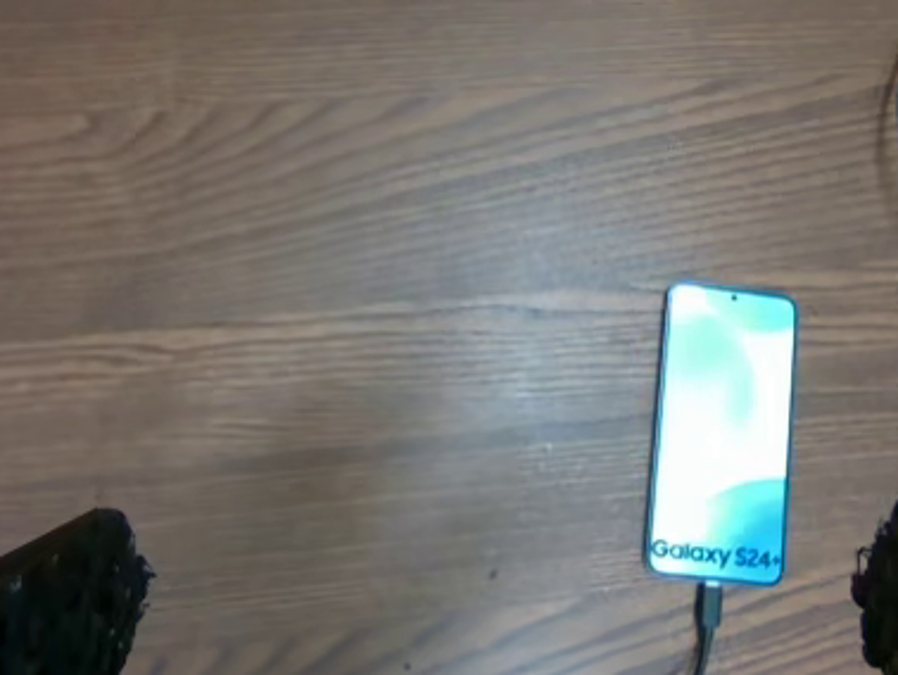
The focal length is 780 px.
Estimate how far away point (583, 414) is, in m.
0.422
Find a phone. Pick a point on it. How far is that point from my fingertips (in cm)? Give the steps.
Where the fingertips would meet: pixel (510, 555), depth: about 9.5 cm
Phone: pixel (718, 502), depth: about 41.5 cm
Forward = object depth - fingertip depth = 41.5 - 9.5 = 32.0 cm
Right of the fingertips: about 10.9 cm
Down from the fingertips: about 8.5 cm
Total distance = sqrt(forward^2 + right^2 + down^2) = sqrt(32.0^2 + 10.9^2 + 8.5^2) = 34.9 cm
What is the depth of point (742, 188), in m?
0.456
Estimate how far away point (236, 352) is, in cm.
40.8
